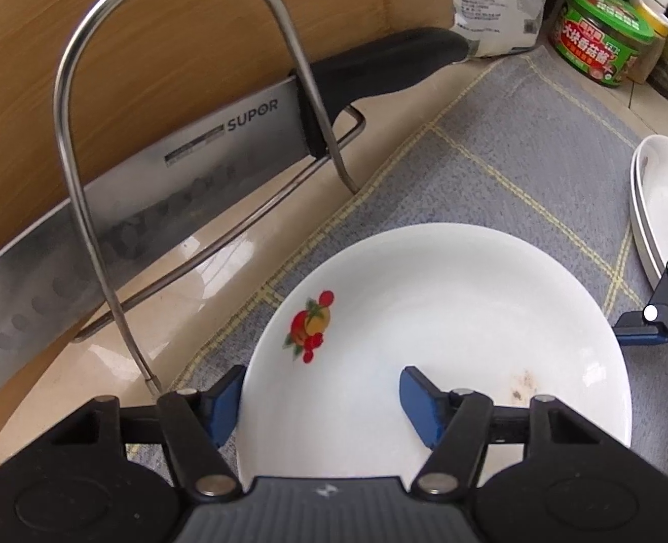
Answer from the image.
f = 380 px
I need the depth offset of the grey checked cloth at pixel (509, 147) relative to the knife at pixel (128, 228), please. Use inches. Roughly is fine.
5 in
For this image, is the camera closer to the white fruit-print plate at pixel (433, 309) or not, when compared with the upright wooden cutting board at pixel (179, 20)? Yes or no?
No
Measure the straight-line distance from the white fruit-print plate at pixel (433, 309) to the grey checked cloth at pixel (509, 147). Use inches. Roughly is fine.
6 in
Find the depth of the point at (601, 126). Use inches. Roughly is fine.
10 in
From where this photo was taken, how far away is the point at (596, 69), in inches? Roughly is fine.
10 in
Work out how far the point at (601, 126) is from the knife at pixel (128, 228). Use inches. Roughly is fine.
14 in
